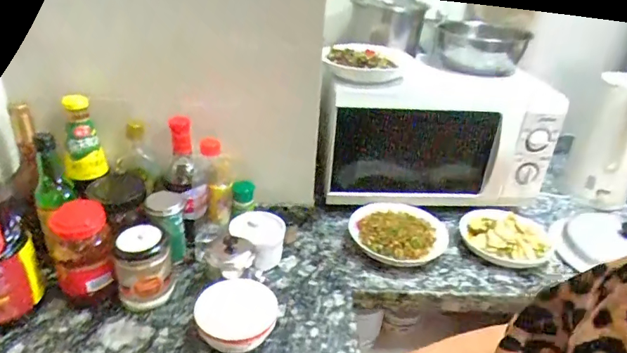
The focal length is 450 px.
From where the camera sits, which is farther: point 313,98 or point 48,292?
point 313,98

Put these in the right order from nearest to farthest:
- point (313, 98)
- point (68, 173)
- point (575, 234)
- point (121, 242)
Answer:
point (121, 242), point (68, 173), point (313, 98), point (575, 234)

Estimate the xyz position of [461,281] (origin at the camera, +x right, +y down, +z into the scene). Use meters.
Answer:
(0.273, 0.194, 0.835)

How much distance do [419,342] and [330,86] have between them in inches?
27.54

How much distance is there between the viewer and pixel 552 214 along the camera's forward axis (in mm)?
1072

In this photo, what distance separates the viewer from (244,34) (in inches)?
35.79

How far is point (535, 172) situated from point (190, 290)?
2.489 feet

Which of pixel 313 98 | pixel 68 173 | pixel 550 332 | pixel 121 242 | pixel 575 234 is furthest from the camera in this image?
pixel 575 234

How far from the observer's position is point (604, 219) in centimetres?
103.5

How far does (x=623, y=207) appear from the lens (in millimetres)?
1106

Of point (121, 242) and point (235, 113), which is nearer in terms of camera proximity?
point (121, 242)

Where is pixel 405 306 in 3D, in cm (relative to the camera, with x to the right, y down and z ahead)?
(16.6, 23.4, 81.3)

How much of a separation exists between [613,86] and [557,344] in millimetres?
840

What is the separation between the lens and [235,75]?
100.4cm

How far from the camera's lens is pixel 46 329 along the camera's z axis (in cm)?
67.4

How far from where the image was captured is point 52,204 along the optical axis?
73.2 cm

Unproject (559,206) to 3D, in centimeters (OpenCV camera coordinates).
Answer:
(59.9, 7.3, 110.5)

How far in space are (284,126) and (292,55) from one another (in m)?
0.233

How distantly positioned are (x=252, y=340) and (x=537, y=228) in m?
0.674

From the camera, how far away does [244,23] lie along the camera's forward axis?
88.7 cm

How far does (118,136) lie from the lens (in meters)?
0.822

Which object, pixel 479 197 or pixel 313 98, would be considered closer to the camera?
pixel 313 98

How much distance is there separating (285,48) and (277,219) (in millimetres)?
319
